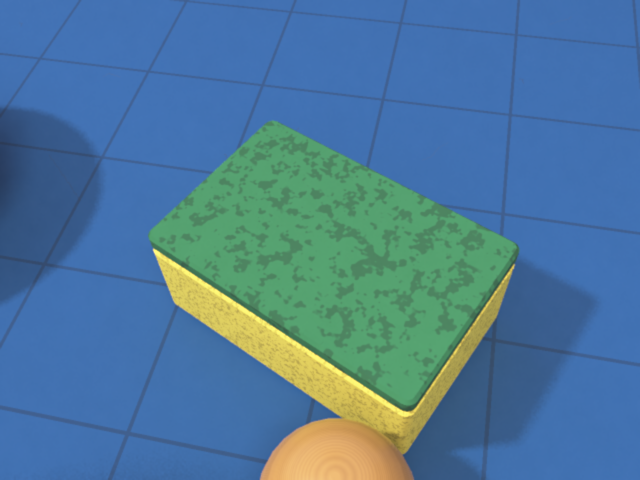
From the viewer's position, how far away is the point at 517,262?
9.20 inches

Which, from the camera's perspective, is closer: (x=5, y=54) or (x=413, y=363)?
(x=413, y=363)

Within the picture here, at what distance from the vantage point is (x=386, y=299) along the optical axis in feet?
0.597

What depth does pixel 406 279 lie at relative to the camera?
0.186 meters

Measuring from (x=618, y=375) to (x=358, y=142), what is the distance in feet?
0.412

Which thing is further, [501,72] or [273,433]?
[501,72]

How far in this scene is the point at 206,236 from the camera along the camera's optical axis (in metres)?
0.197

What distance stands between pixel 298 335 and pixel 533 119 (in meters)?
0.151

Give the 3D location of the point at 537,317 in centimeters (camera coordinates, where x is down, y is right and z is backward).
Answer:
(2.5, 7.0, -22.1)

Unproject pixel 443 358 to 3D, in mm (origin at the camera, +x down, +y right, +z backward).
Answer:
(30, 31, -172)

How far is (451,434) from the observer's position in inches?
7.84

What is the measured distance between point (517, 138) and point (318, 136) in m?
0.078

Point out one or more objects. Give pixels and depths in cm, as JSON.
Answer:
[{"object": "sponge", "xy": [335, 277], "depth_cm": 18.7}]

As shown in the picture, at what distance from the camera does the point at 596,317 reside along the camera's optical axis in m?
0.220

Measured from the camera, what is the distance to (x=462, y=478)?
0.192 m

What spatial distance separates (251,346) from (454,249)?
0.221 ft

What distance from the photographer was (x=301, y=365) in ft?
0.628

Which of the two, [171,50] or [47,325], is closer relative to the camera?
[47,325]
